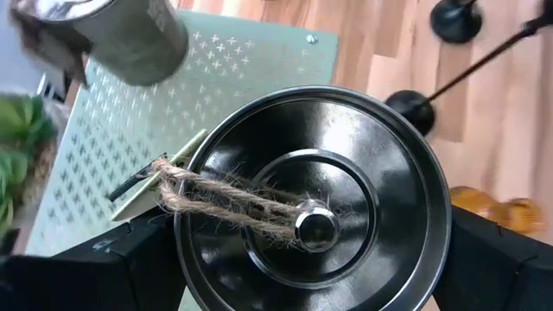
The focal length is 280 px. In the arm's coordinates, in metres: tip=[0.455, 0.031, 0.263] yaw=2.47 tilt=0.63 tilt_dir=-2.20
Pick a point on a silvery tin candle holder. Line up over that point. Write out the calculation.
Silvery tin candle holder: pixel (311, 207)
Going straight down, the gripper lands at: (304, 206)
Error right in the picture ≈ 0.001 m
Error up in the picture ≈ -0.003 m
Picture right, in the arm's axes = (cos(yaw), sin(yaw)) = (cos(2.47), sin(2.47)) = (-0.783, 0.622)
Picture up, in the arm's axes = (-sin(yaw), cos(yaw)) = (-0.622, -0.783)
Move = error right × picture right + error up × picture up = 0.001 × (-0.783, 0.622) + (-0.003) × (-0.622, -0.783) = (0.001, 0.003) m
Target = tip + move = (0.455, 0.031) + (0.001, 0.003) = (0.456, 0.034) m
Length of the move = √(0.001² + 0.003²) = 0.003 m
Lined up to begin with (within 0.02 m)? 0.003 < 0.02, so yes
